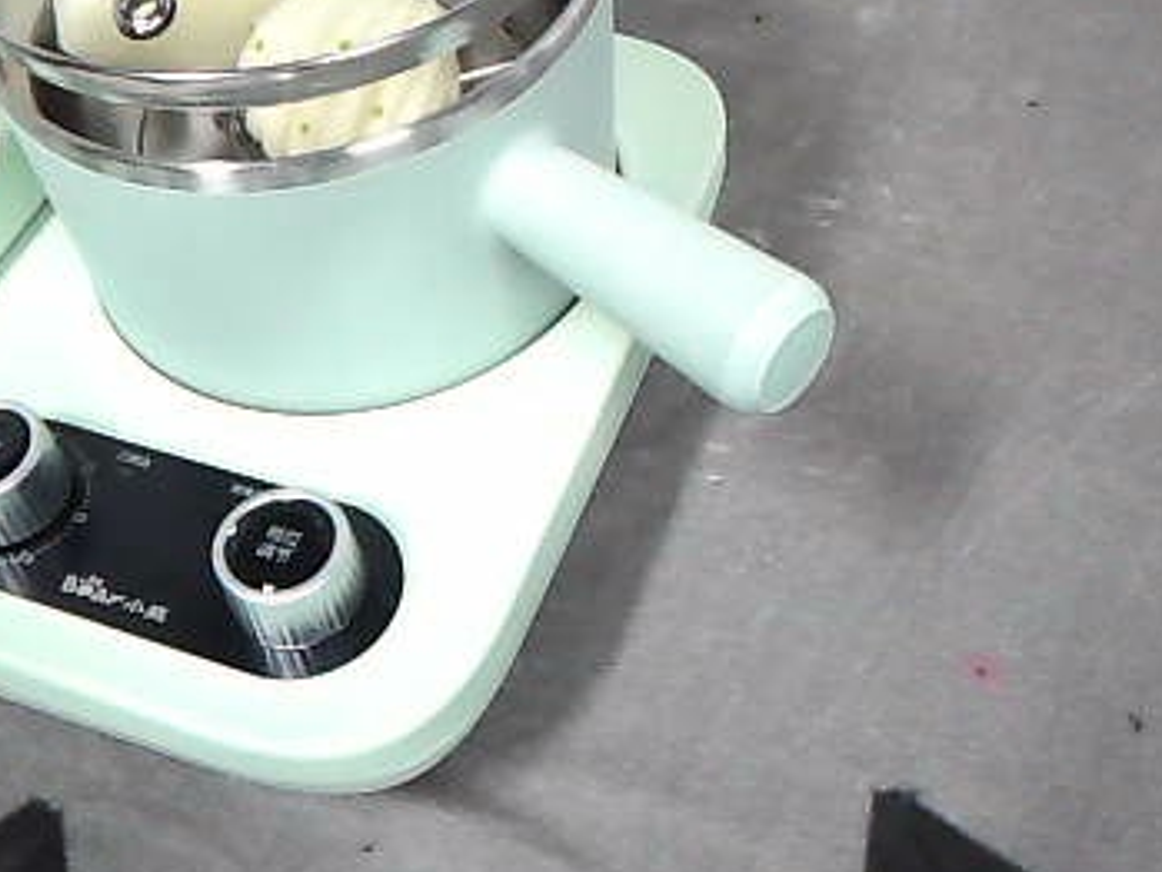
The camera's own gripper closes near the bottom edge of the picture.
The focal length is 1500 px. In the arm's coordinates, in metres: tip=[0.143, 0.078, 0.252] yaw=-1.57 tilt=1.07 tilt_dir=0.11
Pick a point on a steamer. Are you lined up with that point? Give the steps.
Steamer: at (341, 261)
Where the gripper would land if it went straight down: below the picture
Gap right in the picture ≈ -0.050 m
Gap up in the picture ≈ 0.203 m
Picture right, in the arm's axes = (cos(yaw), sin(yaw)) = (cos(-1.57), sin(-1.57)) = (0.001, -1.000)
Picture up, in the arm's axes = (-sin(yaw), cos(yaw)) = (1.000, 0.001)
Move = gap right × picture right + gap up × picture up = -0.050 × (0.001, -1.000) + 0.203 × (1.000, 0.001) = (0.203, 0.050) m
New position = tip + move = (0.143, 0.078) + (0.203, 0.050) = (0.346, 0.128) m
Distance to move = √(0.203² + 0.050²) = 0.209 m
Lined up (within 0.02 m)? 0.209 ≥ 0.02, so no
